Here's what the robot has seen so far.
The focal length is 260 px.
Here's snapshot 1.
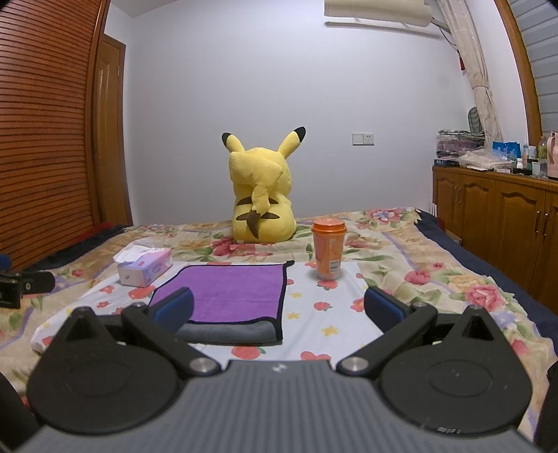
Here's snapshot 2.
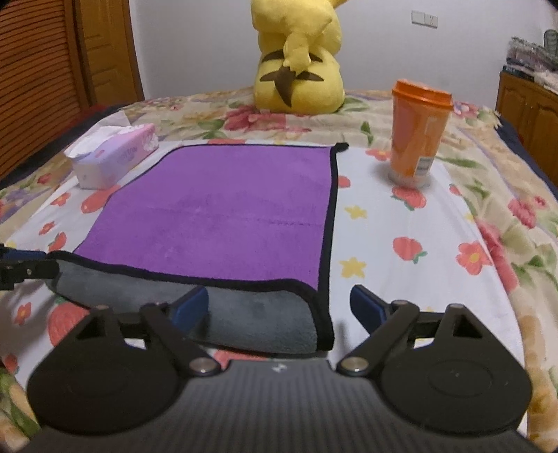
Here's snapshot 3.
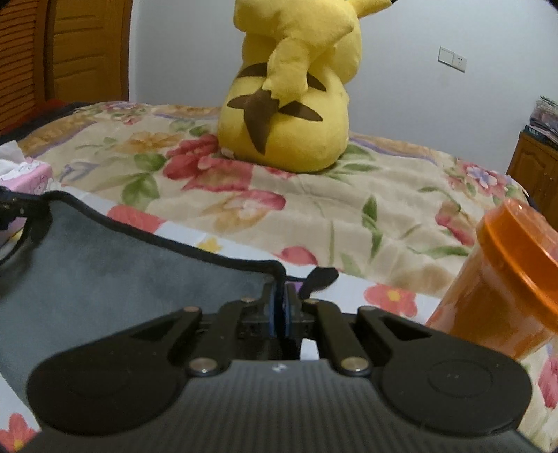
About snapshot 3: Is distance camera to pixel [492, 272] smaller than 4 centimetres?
nope

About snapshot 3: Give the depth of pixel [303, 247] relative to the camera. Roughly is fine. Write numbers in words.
twenty-eight centimetres

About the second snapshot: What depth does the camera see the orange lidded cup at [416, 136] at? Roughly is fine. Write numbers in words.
twenty-six centimetres

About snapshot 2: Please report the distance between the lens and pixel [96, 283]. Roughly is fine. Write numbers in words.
eighteen centimetres

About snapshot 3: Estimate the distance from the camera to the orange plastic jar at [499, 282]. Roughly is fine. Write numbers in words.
eight centimetres

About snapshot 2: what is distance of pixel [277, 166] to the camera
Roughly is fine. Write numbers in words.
thirty-five centimetres

